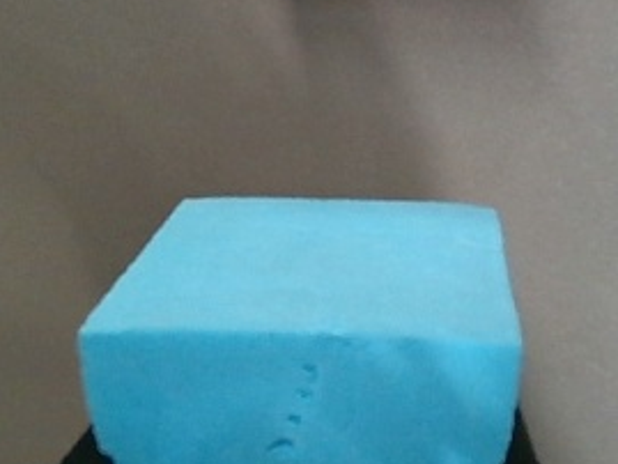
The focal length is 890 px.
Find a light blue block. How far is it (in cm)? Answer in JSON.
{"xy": [302, 361], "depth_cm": 11.9}
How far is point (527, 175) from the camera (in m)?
0.212
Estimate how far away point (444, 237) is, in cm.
15.4
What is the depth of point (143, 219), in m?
0.224
